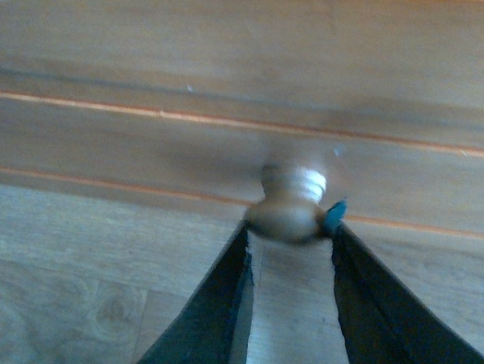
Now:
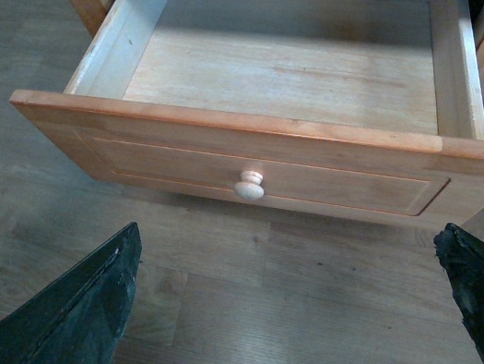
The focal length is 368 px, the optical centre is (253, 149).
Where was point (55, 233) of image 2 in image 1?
out of view
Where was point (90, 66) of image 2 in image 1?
out of view
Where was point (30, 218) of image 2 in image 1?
out of view
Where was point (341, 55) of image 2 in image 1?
out of view
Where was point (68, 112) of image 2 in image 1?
out of view
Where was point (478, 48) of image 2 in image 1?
out of view
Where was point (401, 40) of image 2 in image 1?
out of view
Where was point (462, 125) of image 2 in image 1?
out of view
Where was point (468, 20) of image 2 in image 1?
out of view
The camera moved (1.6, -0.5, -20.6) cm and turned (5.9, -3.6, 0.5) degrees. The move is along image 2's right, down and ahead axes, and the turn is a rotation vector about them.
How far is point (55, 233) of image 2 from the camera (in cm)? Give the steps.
Same point in image 1: out of view, so can't triangulate
Estimated depth ≈ 65.7 cm
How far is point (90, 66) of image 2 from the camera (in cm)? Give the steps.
Same point in image 1: out of view, so can't triangulate
Estimated depth ≈ 33.6 cm
